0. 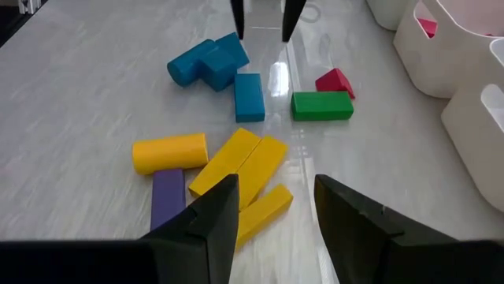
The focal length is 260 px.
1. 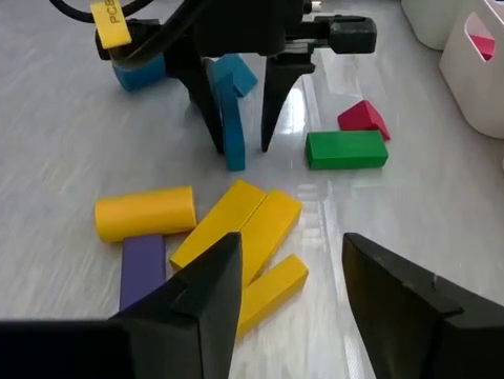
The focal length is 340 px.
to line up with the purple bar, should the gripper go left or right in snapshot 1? left
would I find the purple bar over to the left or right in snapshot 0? left
